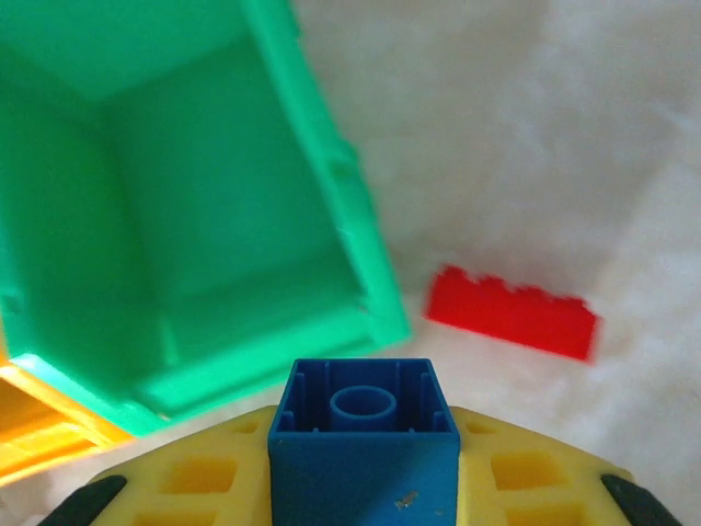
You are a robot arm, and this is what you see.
Before I pick it up, is the red lego at 510,312 wider than 1.2 centimetres? Format: JSON
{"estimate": true}

What's the distance from my viewpoint to the blue lego at 364,422 (cm)? Format: JSON
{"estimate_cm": 7.7}

Which is the closer of the two, the empty green bin or the red lego at 510,312? Format: JSON
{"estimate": "red lego"}

The red lego at 510,312 from the blue lego at 364,422, distance (cm)? Format: JSON
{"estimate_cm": 10.5}

What is the longest dimension of the red lego at 510,312 (cm)? Format: JSON
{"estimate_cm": 6.5}

